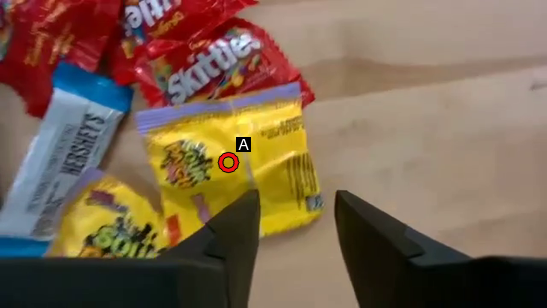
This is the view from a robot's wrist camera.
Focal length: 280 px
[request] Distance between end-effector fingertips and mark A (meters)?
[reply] 0.043
